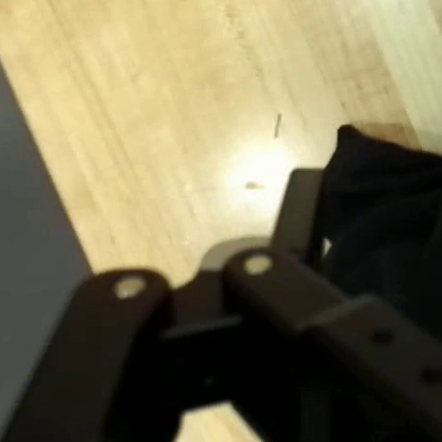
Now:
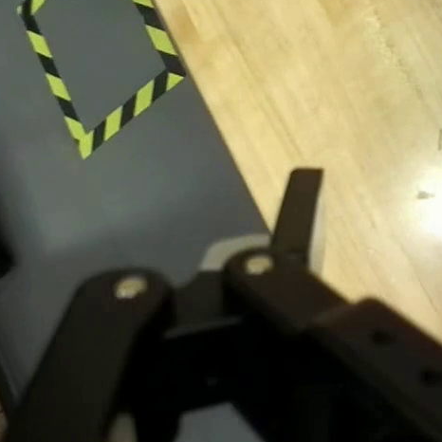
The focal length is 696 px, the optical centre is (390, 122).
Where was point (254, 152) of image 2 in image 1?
[54, 118]
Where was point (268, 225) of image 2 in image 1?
[64, 205]
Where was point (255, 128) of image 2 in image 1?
[58, 91]
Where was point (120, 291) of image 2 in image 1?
on the gripper
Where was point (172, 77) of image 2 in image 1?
out of view
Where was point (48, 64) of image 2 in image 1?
out of view
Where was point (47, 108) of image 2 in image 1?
out of view
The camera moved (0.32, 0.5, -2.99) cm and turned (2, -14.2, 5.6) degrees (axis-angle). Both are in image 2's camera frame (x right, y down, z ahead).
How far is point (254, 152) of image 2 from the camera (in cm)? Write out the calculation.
Same point in image 1: (54, 118)
Lens distortion: small
Corrected for the turn = (54, 118) rotated by (-2, 14.2, -5.6) degrees = (249, 164)
Shift in y = 164 - 152 = 12 px
Pixels from centre = 164 - 122 = 42 px
Depth = (focal length * move down - pixels from centre * move ahead) / shift = (696 * 0.5 - 42 * (-2.99)) / 12 = (348 - (-125.58)) / 12 = 473.58 / 12 = 39.5 cm
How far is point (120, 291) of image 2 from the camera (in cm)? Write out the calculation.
Same point in image 1: it moves with the camera, so can't triangulate
Depth by eye: about 10.2 cm
